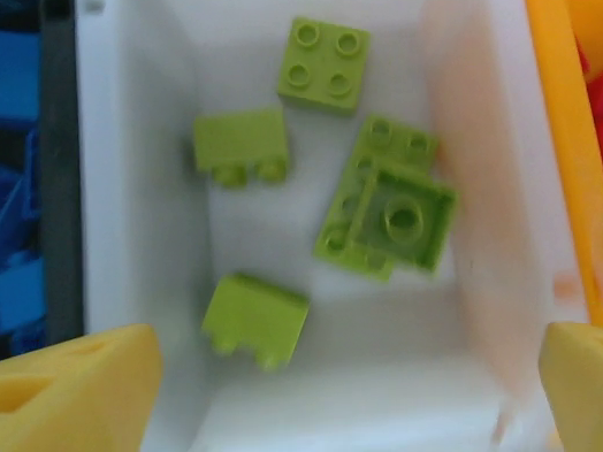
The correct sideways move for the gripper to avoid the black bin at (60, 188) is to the right.
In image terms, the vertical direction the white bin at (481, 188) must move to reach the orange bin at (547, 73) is up.
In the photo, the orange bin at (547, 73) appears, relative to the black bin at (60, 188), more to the right.
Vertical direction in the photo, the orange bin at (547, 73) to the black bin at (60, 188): down.
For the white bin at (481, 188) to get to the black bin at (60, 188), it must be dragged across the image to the left.
